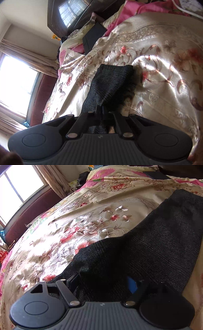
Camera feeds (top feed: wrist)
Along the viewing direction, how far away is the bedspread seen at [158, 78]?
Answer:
113 millimetres
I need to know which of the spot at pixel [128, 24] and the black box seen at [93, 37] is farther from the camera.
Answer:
the black box seen at [93, 37]
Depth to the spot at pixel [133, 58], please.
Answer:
183 millimetres
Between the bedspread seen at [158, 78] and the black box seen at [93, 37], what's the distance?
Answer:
444 millimetres
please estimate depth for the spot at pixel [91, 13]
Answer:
562 millimetres
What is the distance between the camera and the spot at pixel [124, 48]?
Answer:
214 millimetres
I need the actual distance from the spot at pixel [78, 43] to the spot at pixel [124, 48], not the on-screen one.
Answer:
485 millimetres
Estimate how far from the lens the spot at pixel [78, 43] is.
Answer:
601 millimetres
